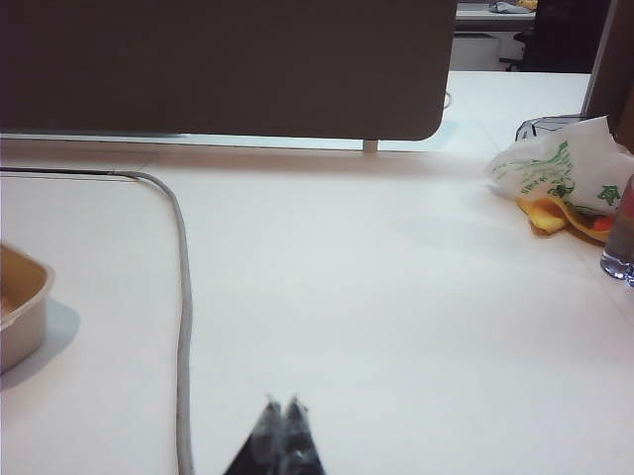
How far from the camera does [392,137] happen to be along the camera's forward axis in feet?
2.012

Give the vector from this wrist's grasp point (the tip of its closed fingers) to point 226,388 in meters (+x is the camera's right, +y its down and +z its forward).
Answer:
(-0.052, 0.060, 0.192)

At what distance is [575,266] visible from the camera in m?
0.399

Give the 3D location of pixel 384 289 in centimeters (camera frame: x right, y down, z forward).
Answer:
(5.2, 4.5, 37.5)

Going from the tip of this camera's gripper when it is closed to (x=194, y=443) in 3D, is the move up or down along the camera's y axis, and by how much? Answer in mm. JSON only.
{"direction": "down", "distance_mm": 80}

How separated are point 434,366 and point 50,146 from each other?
2.246 feet

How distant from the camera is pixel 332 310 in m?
0.353

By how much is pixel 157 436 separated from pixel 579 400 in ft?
0.824

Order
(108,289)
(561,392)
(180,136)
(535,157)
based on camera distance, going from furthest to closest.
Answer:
1. (180,136)
2. (535,157)
3. (108,289)
4. (561,392)

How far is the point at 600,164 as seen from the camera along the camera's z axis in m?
0.415

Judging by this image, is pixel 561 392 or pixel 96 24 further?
pixel 96 24

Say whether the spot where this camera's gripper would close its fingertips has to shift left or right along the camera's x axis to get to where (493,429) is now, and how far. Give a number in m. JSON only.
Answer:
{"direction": "right", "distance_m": 0.107}

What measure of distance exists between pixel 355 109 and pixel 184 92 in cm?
23.2

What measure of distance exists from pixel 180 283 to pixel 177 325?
54mm

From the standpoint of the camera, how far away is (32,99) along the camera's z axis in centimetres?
65.2

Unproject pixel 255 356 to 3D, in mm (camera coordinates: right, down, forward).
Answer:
(-47, 83, 311)

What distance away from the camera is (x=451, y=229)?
462 millimetres

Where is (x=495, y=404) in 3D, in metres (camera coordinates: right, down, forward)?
(0.105, 0.102, 0.274)

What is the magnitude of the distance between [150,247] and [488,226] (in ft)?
1.117

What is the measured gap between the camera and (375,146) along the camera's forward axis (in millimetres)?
657

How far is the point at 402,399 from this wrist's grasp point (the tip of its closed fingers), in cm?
20.2

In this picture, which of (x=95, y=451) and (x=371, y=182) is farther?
(x=371, y=182)

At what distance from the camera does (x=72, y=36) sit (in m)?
0.586

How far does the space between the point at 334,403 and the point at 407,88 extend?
1.398 ft

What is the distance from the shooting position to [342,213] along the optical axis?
494 millimetres

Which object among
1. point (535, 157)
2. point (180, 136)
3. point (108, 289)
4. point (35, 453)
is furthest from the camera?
point (180, 136)

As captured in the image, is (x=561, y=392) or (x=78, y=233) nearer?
(x=561, y=392)
